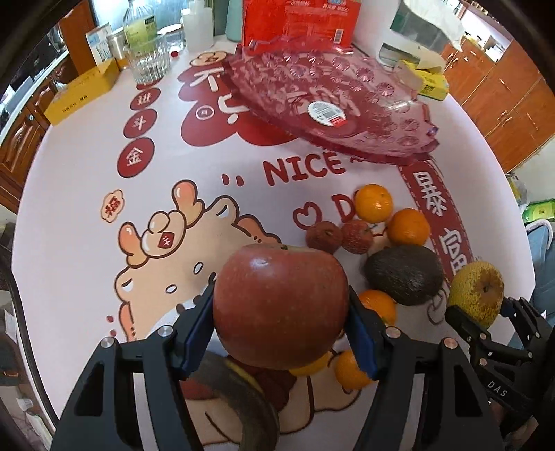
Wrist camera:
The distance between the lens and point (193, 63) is 11.2 in.
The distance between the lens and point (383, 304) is 5.9 in.
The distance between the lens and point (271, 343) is 3.0 in.
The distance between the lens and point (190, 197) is 7.8 in.
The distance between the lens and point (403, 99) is 9.0 in.
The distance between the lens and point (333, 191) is 8.6 in.
